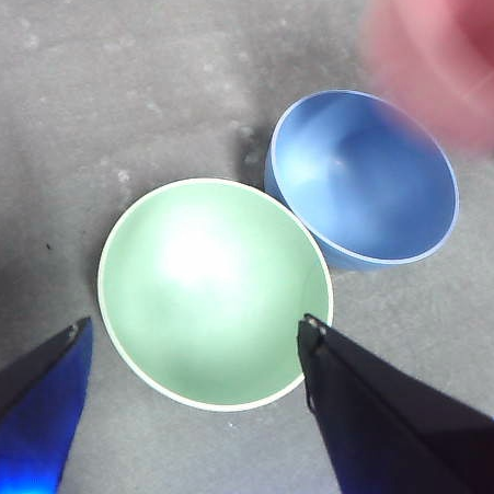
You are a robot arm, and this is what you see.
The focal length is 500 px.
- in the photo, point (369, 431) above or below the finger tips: below
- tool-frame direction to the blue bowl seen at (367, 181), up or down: down
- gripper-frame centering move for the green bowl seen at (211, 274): 1.2 cm right; 9.1 cm down
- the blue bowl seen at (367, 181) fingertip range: 34.9 cm
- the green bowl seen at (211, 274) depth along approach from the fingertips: 22.8 cm
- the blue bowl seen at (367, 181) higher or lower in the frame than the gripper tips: higher
